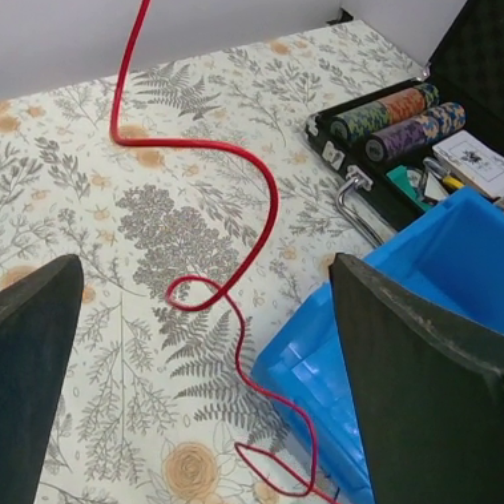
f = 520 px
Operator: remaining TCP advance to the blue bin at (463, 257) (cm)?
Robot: About 18.6 centimetres, forward only.
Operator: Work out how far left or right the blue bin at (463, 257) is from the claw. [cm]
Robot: About 23.3 centimetres to the right, I think.
